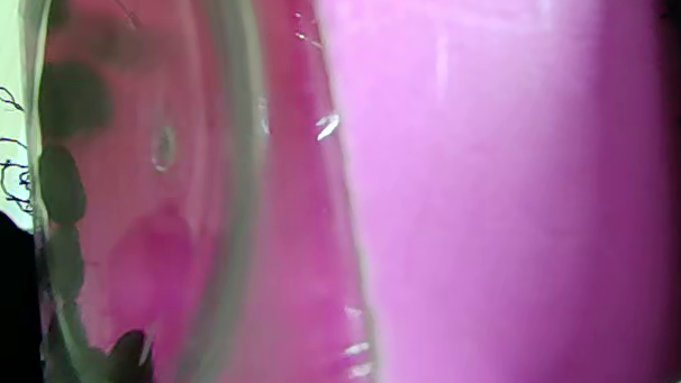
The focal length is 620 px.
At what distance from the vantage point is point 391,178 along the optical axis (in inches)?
2.19

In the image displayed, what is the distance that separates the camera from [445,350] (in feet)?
0.182

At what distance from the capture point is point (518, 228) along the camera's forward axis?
6.1 centimetres

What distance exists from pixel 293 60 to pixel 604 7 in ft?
0.126

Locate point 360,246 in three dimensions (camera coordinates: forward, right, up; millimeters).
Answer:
(54, 2, -5)

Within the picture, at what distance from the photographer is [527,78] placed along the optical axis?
2.51 inches

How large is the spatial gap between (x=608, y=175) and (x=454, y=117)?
2.0 cm

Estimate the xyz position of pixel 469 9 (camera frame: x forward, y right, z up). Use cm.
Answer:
(6.2, 1.3, 1.8)

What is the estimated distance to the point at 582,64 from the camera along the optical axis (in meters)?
0.067

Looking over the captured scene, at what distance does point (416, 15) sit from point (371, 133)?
1.3 cm

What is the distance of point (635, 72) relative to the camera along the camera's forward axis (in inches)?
2.80

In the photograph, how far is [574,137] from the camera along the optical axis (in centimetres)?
6.5

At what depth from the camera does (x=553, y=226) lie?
0.063 metres

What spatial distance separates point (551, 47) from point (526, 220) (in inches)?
0.75

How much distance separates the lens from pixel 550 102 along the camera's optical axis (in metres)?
0.065

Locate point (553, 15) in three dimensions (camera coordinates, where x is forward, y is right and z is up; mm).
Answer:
(67, 23, 19)

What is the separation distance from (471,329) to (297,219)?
0.061ft
